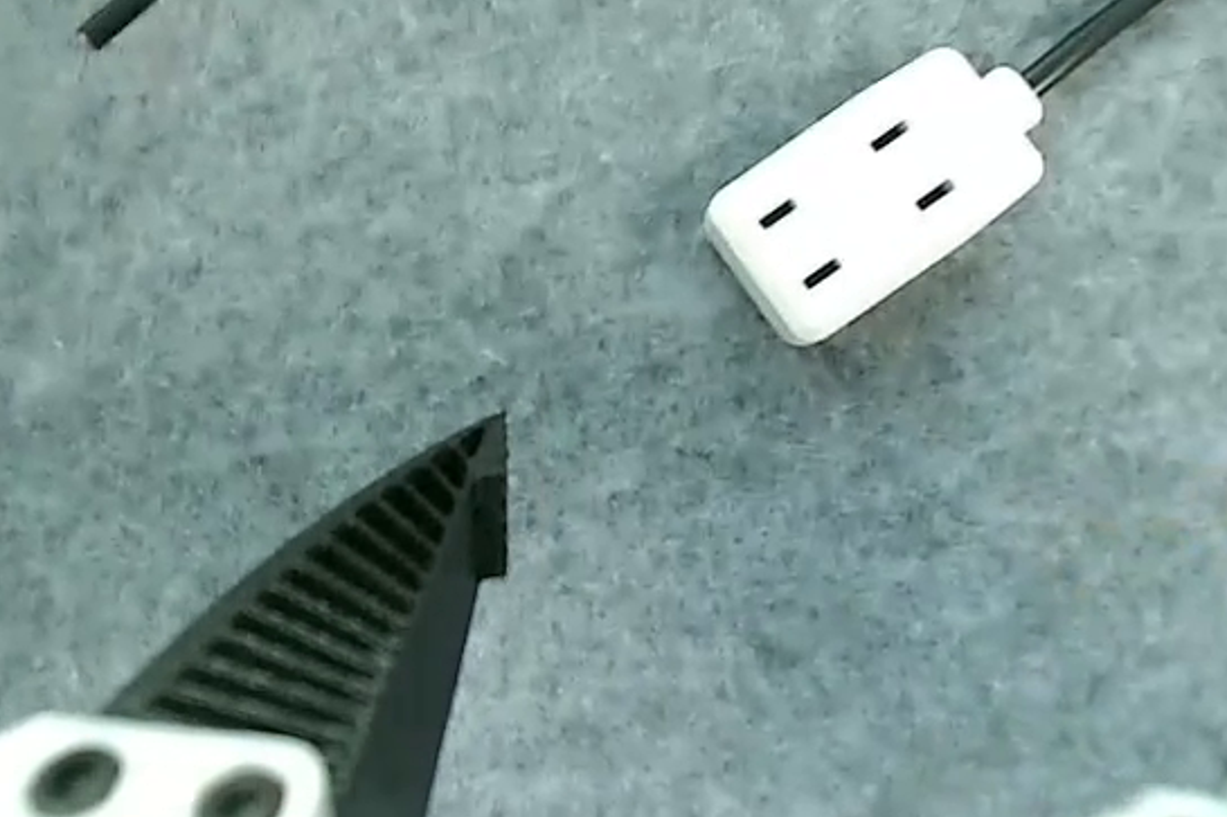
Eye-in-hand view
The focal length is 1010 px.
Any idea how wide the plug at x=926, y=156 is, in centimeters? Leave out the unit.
2.9
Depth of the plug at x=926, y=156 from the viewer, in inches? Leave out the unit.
6.3
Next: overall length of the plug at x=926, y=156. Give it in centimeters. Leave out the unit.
5.5
